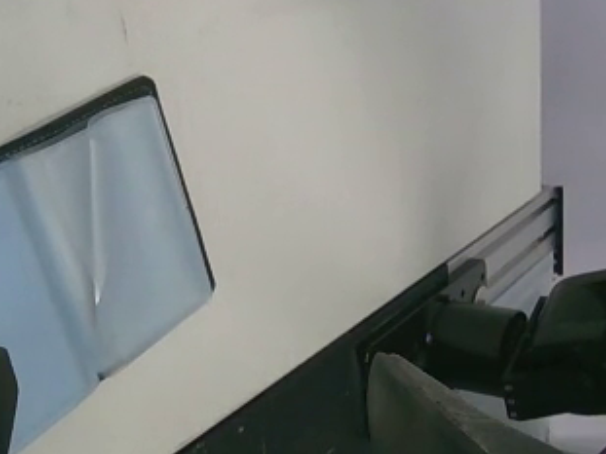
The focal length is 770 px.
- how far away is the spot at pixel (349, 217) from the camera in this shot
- 465 mm
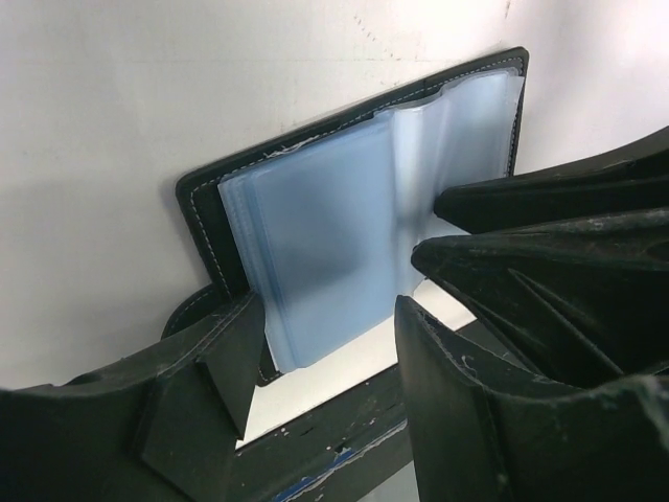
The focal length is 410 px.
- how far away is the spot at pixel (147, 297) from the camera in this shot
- 128 mm
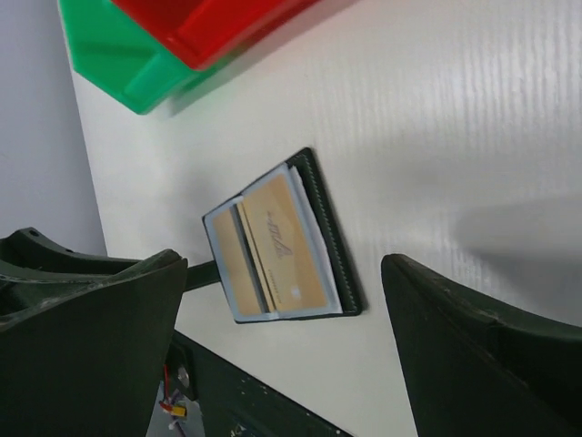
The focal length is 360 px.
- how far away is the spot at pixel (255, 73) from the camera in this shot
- 245 mm
